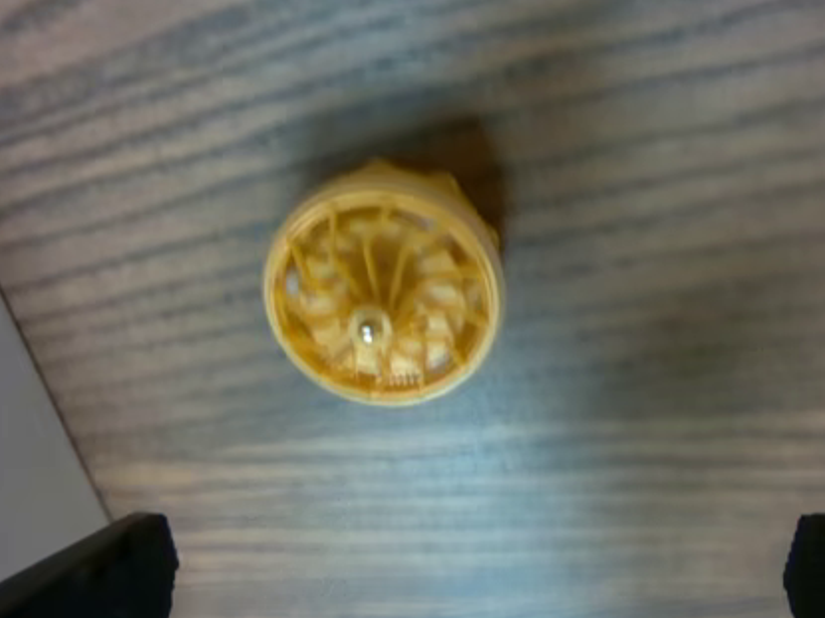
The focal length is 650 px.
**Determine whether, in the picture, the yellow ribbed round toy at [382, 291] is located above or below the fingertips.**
above

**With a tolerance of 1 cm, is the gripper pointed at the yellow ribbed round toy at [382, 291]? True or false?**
false

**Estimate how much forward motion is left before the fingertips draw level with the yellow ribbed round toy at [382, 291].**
about 46 mm

